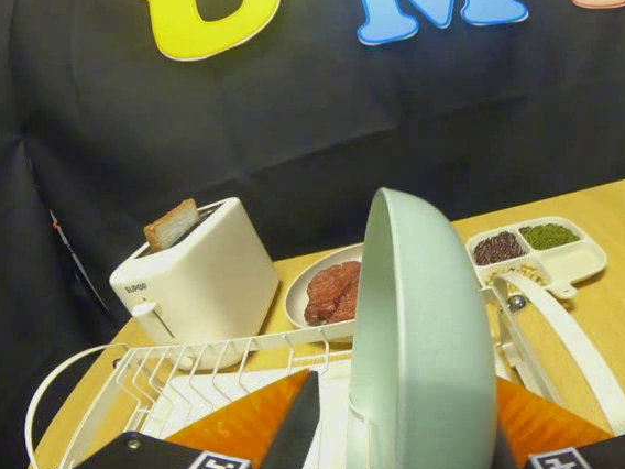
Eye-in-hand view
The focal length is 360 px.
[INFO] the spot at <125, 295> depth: 37cm
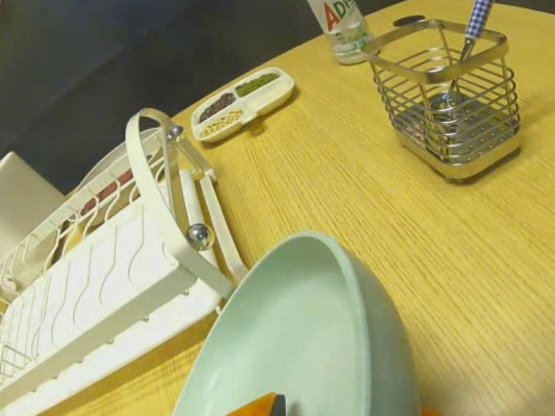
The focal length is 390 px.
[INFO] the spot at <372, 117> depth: 37cm
